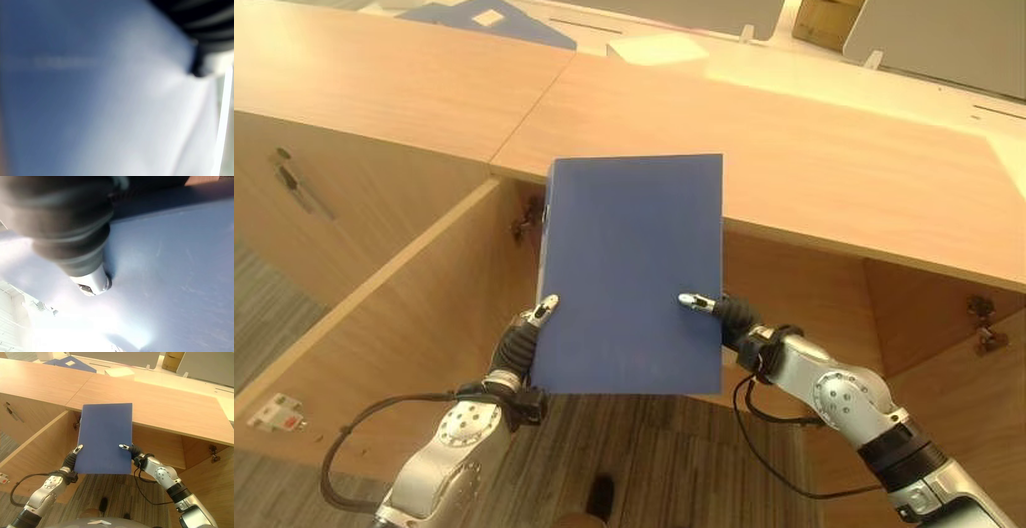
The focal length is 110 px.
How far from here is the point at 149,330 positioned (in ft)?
0.46

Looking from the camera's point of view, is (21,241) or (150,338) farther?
(150,338)

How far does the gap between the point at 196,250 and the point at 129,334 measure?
173 mm

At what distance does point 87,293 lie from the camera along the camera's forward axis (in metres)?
0.10

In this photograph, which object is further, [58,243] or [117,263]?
[117,263]

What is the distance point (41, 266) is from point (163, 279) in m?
0.12

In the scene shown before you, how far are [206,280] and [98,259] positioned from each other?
0.07 metres

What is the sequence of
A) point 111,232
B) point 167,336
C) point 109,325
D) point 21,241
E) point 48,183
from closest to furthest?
point 48,183
point 111,232
point 21,241
point 167,336
point 109,325

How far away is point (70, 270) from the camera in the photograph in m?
0.08

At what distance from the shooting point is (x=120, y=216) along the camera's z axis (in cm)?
6.6

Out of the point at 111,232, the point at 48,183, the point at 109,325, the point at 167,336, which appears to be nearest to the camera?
the point at 48,183

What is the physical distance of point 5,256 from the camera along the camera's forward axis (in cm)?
14.4

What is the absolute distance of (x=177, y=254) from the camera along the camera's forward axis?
6.6 centimetres

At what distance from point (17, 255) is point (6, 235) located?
2.2 cm

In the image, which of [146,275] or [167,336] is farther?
[167,336]

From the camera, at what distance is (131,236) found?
6.9 centimetres

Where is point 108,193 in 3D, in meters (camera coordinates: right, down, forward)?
(-0.001, -0.039, 0.059)

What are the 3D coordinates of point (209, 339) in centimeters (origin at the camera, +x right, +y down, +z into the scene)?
(9.9, 7.1, 11.5)

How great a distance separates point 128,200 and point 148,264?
4.2 centimetres

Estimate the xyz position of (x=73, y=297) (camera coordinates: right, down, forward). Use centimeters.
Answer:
(-4.8, 3.5, 14.6)

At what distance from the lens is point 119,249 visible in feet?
0.25

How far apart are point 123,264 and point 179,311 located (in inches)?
2.51

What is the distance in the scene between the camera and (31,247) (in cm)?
10.6
